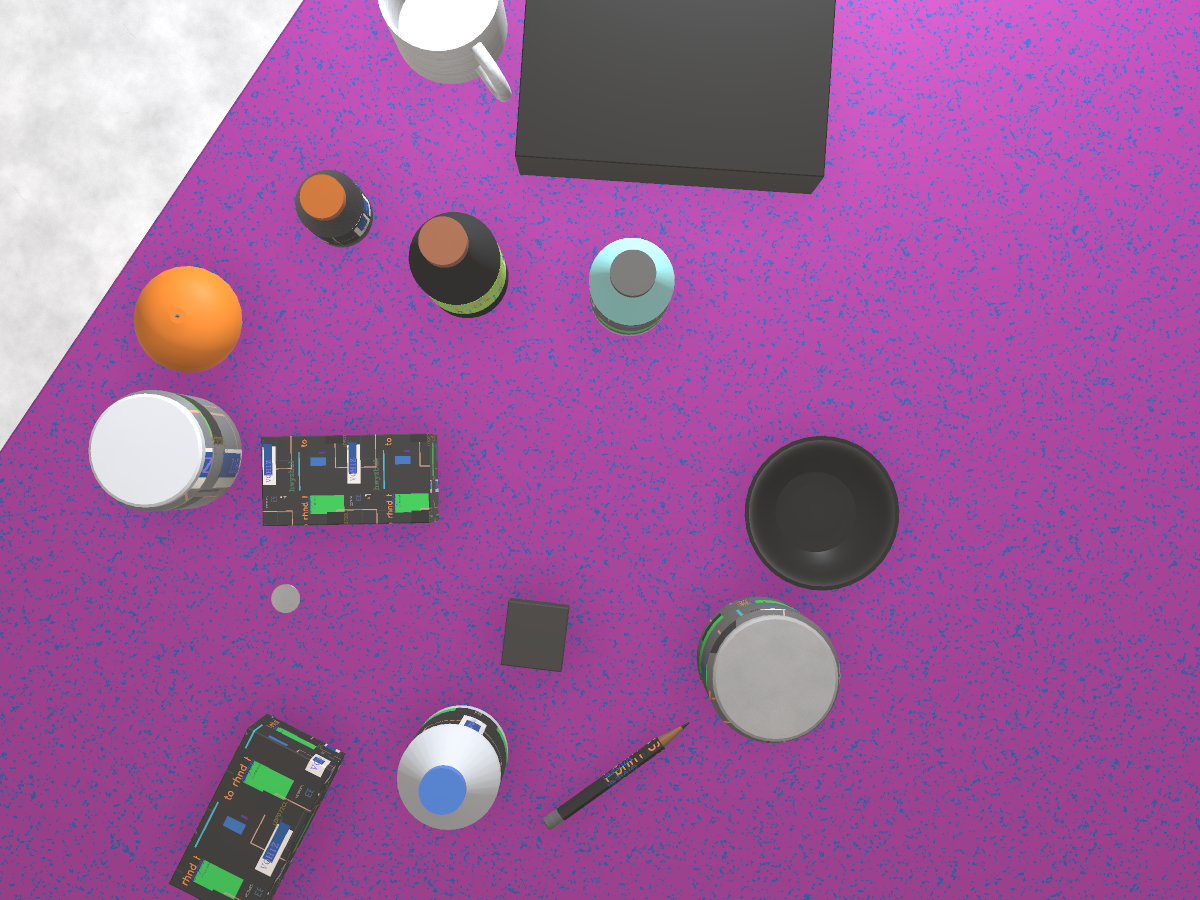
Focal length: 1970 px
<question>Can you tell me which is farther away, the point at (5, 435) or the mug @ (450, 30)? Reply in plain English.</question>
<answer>The point at (5, 435) is more distant.</answer>
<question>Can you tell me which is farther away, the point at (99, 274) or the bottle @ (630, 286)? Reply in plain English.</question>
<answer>The point at (99, 274) is more distant.</answer>
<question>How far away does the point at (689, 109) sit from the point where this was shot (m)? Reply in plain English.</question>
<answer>Somewhere near 1.36 m.</answer>
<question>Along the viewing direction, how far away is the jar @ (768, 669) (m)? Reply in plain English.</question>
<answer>I'd say 1.29 m.</answer>
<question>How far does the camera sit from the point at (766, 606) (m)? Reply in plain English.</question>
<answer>Looks like 1.34 m.</answer>
